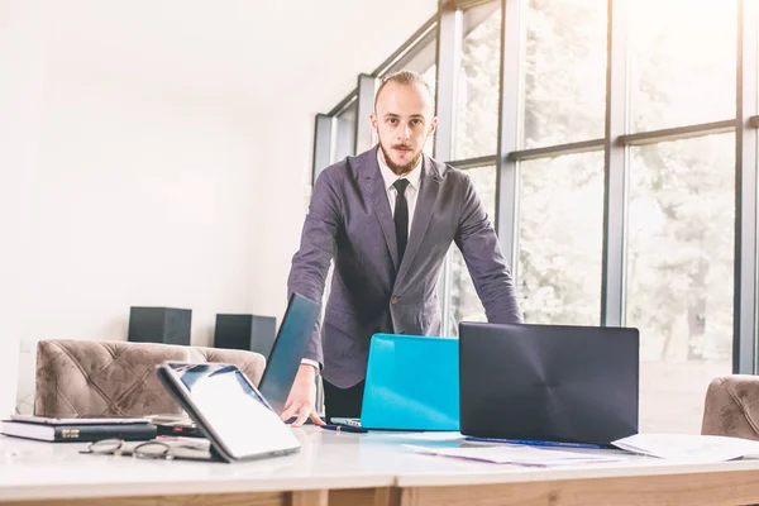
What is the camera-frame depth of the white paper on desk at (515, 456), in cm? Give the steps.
Edges: (407, 448), (622, 460)
True span across the view ~ 32.5 cm
Span in pixels = sqrt((622 - 407)**2 + (460 - 448)**2) = 215 px
Focal length ~ 920 px
Depth = focal length * true span / span in pixels = 920 * 32.5 / 215 = 139.1 cm
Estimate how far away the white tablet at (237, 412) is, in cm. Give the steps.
Edges: (157, 366), (299, 449)
True span across the view ~ 21.2 cm
Span in pixels = sqrt((299 - 157)**2 + (449 - 366)**2) = 164 px
Depth = focal length * true span / span in pixels = 920 * 21.2 / 164 = 118.9 cm
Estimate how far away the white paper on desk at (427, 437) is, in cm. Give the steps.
Edges: (383, 436), (463, 436)
True span across the view ~ 15.0 cm
Span in pixels = 463 - 383 = 80 px
Depth = focal length * true span / span in pixels = 920 * 15.0 / 80 = 172.5 cm
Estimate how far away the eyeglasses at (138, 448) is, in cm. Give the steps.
Edges: (89, 444), (182, 450)
True span across the view ~ 11.4 cm
Span in pixels = sqrt((182 - 89)**2 + (450 - 444)**2) = 93 px
Depth = focal length * true span / span in pixels = 920 * 11.4 / 93 = 112.8 cm
